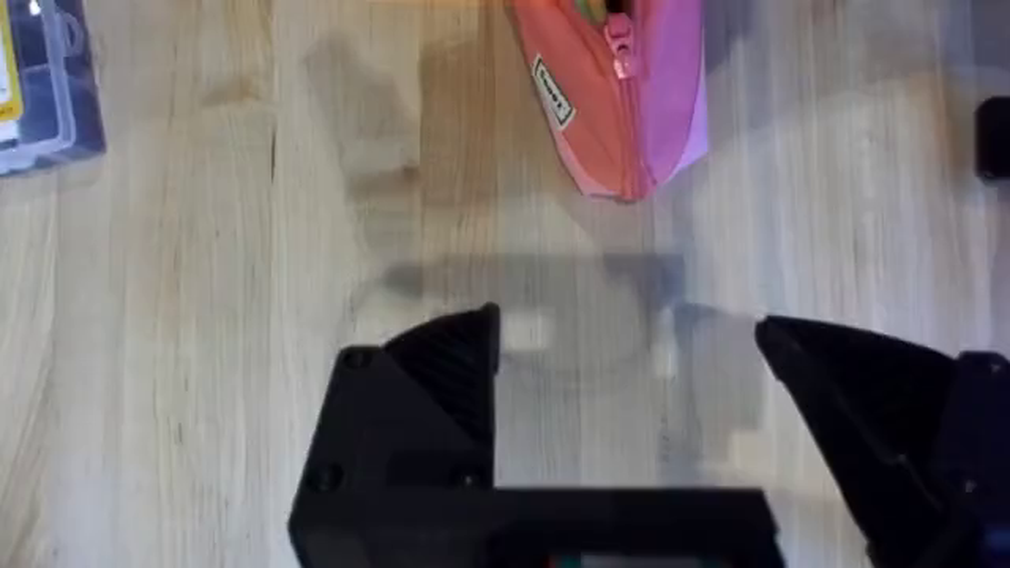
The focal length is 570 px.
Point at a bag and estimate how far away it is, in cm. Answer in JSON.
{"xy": [616, 49], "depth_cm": 24.3}
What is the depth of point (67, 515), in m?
0.344
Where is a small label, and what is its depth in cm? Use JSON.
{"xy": [556, 101], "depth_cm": 30.0}
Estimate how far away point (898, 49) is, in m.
0.332
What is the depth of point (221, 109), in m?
0.354
